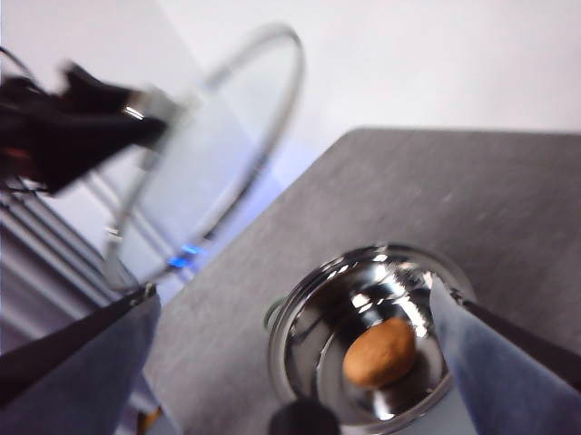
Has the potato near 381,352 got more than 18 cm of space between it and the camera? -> Yes
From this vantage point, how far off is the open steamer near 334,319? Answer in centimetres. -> 55.5 cm
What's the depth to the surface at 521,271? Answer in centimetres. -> 54.8 cm
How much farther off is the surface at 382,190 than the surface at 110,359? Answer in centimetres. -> 73.2 cm
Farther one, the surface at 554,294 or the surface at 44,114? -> The surface at 554,294
